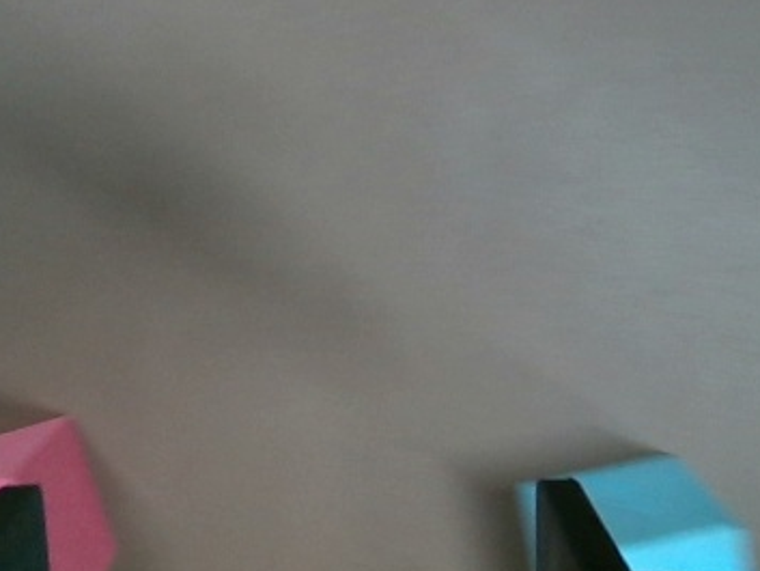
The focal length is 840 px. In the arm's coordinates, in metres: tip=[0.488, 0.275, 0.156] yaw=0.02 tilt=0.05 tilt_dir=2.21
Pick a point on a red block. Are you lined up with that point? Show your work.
Red block: pixel (74, 541)
Where the gripper would land: (328, 311)
Offset right in the image: about -0.094 m
Offset up in the image: about -0.080 m
Image right, in the arm's axes = (cos(yaw), sin(yaw)) = (cos(0.02), sin(0.02)) = (1.000, 0.020)
Image up, in the arm's axes = (-sin(yaw), cos(yaw)) = (-0.020, 1.000)
Move = offset right * image right + offset up * image up = -0.094 * (1.000, 0.020) + (-0.080) * (-0.020, 1.000) = (-0.092, -0.082) m
Target = tip + move = (0.488, 0.275) + (-0.092, -0.082) = (0.396, 0.193) m
Distance to move = sqrt((-0.092)^2 + (-0.082)^2) = 0.123 m
Lined up (within 0.02 m)? 0.123 >= 0.02, so no
